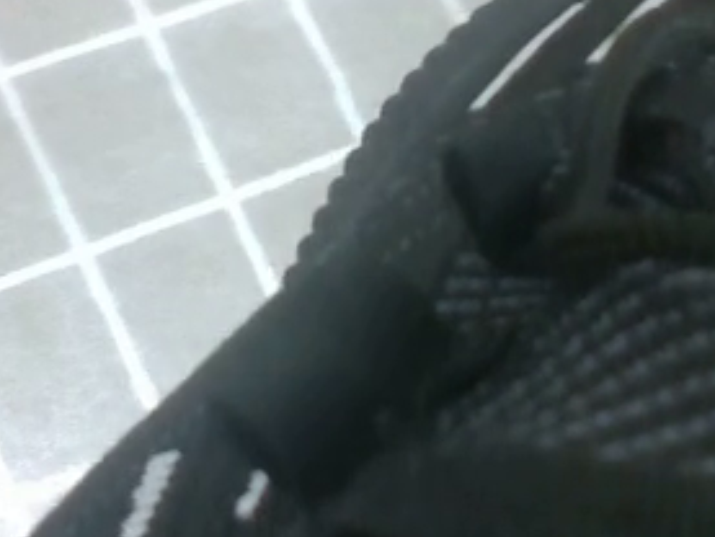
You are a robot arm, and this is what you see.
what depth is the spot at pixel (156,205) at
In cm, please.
That's 37.9 centimeters.
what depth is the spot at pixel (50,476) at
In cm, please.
That's 35.3 centimeters.
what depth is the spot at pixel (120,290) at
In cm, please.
That's 37.0 centimeters.
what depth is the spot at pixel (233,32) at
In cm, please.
That's 39.8 centimeters.
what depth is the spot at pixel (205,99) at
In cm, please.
That's 39.0 centimeters.
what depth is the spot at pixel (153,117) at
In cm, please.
That's 38.5 centimeters.
